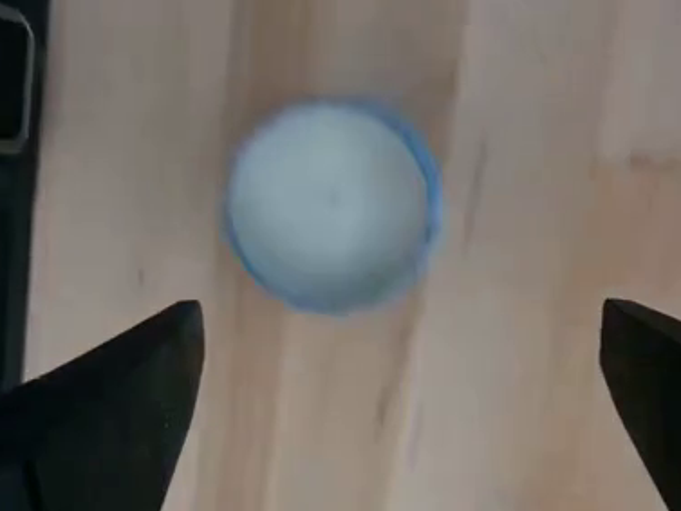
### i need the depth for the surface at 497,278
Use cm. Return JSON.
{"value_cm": 18.9}

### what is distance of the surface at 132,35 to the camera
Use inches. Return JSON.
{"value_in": 7.7}

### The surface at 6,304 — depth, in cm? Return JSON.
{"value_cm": 22.1}

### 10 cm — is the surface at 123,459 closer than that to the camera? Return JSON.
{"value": true}

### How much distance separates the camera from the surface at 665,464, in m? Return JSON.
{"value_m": 0.088}

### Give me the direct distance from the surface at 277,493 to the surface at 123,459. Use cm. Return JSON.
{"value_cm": 15.1}

